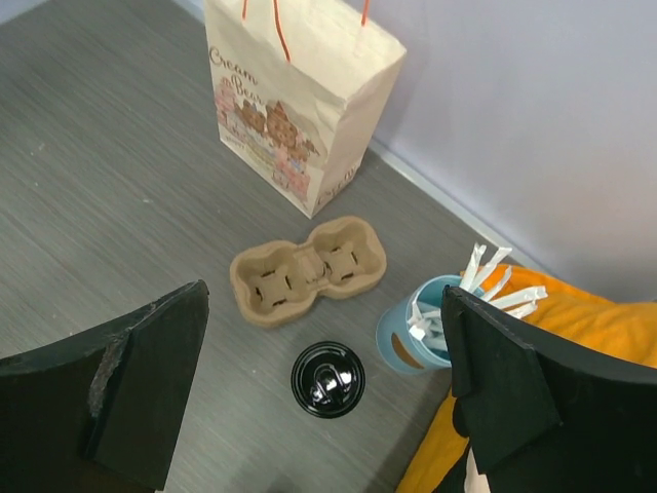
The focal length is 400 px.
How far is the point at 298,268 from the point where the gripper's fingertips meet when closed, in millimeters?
408

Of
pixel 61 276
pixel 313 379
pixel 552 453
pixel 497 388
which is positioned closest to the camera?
pixel 552 453

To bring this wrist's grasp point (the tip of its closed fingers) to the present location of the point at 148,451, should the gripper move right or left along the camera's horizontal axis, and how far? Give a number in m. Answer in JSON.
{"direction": "left", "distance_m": 0.044}

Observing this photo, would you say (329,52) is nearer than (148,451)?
No

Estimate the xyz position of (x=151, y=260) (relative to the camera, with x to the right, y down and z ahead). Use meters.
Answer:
(-0.263, 0.021, 0.589)

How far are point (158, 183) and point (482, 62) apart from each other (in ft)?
1.654

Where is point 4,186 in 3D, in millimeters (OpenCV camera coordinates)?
(-485, -89, 593)

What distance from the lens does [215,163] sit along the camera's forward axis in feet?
2.178

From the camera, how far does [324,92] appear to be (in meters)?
0.420

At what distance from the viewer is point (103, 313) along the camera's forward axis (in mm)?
551

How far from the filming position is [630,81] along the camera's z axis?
430 millimetres

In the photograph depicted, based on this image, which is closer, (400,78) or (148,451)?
(148,451)

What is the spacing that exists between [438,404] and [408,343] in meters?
0.165

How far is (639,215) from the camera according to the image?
53.0 cm

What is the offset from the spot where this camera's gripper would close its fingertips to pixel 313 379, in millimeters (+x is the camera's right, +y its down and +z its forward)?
(-18, 147, 348)

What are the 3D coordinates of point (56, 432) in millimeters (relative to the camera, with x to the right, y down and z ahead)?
(-47, 32, 68)

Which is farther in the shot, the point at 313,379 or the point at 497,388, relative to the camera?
the point at 313,379

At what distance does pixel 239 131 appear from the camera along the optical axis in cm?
61.9

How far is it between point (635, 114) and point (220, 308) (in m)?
0.573

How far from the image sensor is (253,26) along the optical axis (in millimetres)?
428

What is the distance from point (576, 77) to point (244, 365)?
0.550 metres

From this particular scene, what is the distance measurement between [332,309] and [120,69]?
558 mm

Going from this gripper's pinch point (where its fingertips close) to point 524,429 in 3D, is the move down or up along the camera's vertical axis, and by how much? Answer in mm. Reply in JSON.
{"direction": "down", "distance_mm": 21}

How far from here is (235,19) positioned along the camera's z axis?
0.435 meters

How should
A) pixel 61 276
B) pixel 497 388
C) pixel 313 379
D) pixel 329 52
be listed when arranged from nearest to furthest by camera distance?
1. pixel 497 388
2. pixel 329 52
3. pixel 313 379
4. pixel 61 276

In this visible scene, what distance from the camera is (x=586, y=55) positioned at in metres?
0.438

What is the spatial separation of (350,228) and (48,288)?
0.431 m
